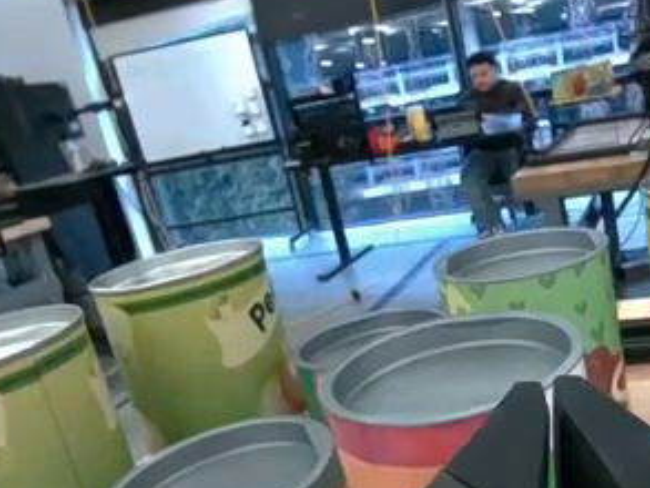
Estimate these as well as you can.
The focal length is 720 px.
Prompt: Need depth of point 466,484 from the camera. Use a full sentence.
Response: From the lens, point 466,484 is about 2.7 inches away.

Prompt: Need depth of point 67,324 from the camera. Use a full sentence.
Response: From the lens, point 67,324 is about 9.8 inches away.

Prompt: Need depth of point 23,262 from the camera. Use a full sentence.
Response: From the lens, point 23,262 is about 152.6 inches away.

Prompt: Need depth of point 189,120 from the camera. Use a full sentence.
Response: From the lens, point 189,120 is about 198.0 inches away.

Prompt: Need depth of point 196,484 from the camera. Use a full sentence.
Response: From the lens, point 196,484 is about 8.8 inches away.

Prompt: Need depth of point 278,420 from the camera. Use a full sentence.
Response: From the lens, point 278,420 is about 9.1 inches away.

